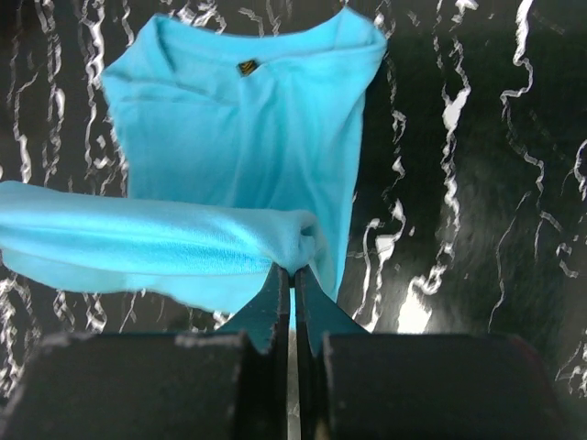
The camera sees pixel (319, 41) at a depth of 0.267 m.
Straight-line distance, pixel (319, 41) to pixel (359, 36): 0.030 m.
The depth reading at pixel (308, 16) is 0.272 m.
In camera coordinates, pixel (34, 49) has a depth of 0.361 m.
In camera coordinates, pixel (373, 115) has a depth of 0.267 m.
